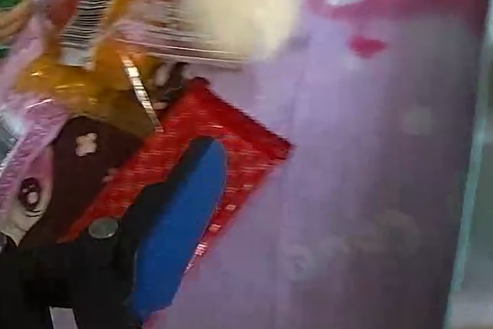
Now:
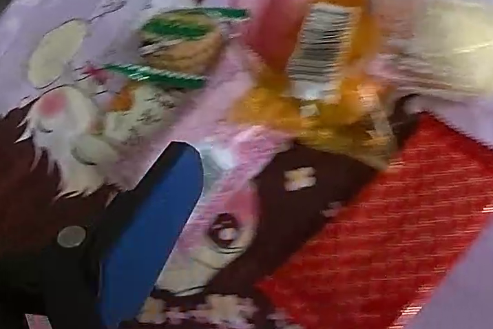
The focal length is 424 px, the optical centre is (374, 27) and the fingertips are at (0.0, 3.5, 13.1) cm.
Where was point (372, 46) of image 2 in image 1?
[125, 12]
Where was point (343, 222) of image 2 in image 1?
[111, 190]
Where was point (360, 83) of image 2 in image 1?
[117, 50]
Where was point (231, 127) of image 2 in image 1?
[20, 94]
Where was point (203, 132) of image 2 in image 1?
[0, 100]
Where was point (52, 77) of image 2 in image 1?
out of view
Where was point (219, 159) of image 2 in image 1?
[13, 125]
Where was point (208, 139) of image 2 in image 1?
[3, 106]
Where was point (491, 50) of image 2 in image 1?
[240, 11]
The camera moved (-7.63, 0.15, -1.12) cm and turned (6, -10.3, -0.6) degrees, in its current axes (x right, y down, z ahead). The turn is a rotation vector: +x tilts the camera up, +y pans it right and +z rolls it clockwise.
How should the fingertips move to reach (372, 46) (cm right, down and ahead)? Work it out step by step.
In image 1: (125, 12)
Lens distortion: too large to triangulate
Estimated depth: about 19.3 cm
Right of the camera = (x - centre x) * depth / focal length = (372 - 374) * 19.3 / 424 = -0.1 cm
Down from the camera = (y - centre y) * depth / focal length = (46 - 27) * 19.3 / 424 = 0.9 cm
Offset = (right, down, depth) - fingertips = (-0.1, 0.9, 19.3) - (0.0, 3.5, 13.1) = (-0.1, -2.6, 6.2) cm
Between the fingers? no
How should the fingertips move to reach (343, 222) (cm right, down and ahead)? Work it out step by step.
In image 1: (111, 190)
Lens distortion: too large to triangulate
Estimated depth: about 17.6 cm
Right of the camera: about -1.4 cm
Down from the camera: about 8.7 cm
Offset = (right, down, depth) - fingertips = (-1.4, 8.7, 17.6) - (0.0, 3.5, 13.1) = (-1.4, 5.2, 4.5) cm
Between the fingers? no
